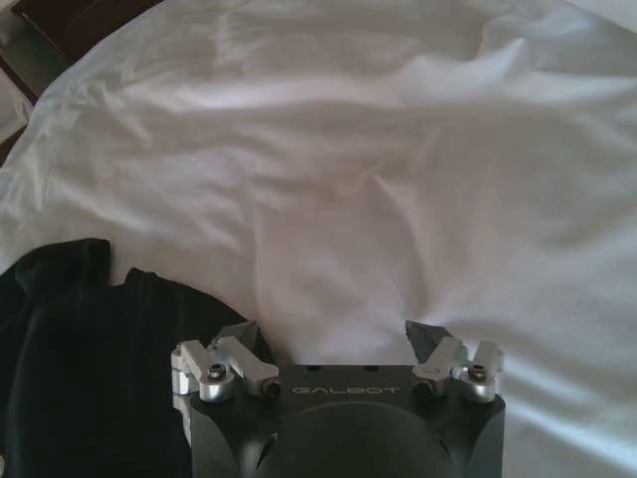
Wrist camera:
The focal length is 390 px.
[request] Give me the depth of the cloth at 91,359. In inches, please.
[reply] 11.9 inches.
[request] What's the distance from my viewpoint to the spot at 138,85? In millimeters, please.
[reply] Looks like 734 millimeters.
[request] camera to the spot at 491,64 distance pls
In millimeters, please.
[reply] About 293 millimeters from the camera.
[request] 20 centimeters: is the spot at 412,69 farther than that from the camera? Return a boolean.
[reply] True
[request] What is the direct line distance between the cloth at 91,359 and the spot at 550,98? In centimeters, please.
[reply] Looks like 38.3 centimeters.
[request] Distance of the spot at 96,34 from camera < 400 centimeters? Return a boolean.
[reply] True
